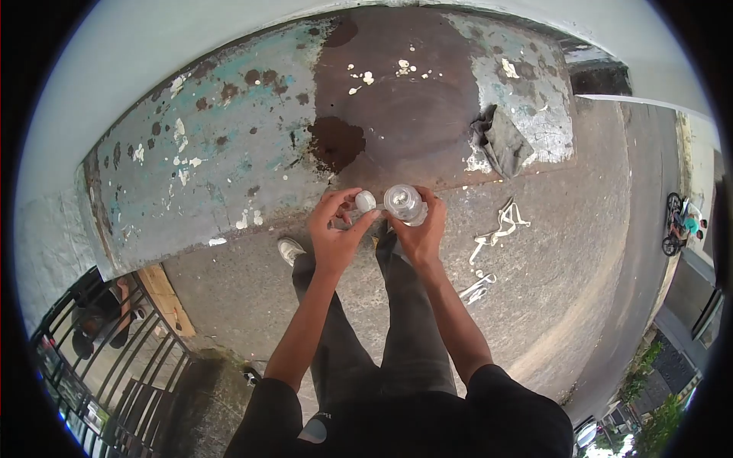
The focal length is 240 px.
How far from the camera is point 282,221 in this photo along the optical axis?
0.522 m

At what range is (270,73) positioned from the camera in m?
0.393

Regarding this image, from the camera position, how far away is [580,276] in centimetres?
169.2

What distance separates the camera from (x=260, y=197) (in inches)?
19.35

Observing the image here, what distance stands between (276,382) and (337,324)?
388 mm

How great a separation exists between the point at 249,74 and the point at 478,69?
555 millimetres

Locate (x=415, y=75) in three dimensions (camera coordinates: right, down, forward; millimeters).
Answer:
(99, -365, 444)

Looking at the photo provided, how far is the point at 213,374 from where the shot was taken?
116.8 centimetres

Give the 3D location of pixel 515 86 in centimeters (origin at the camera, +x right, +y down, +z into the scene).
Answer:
(39.9, -41.4, 46.7)

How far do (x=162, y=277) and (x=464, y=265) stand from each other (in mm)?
1904

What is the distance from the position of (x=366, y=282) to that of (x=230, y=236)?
2.743ft

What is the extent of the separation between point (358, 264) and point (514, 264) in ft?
3.485

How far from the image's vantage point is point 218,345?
1288 mm

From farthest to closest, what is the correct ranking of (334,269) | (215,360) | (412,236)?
(215,360), (412,236), (334,269)

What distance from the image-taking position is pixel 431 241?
1.262 ft

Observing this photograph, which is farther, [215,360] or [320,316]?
[215,360]

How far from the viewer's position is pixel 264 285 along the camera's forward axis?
3.836 ft

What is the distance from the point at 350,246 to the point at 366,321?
44.35 inches

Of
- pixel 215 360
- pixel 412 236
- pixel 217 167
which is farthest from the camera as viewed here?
pixel 215 360

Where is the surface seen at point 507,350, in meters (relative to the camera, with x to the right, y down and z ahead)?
(1.316, 1.134, 1.800)

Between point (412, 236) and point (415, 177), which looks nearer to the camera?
point (412, 236)

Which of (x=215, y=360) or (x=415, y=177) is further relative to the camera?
(x=215, y=360)

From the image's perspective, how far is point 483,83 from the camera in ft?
1.502
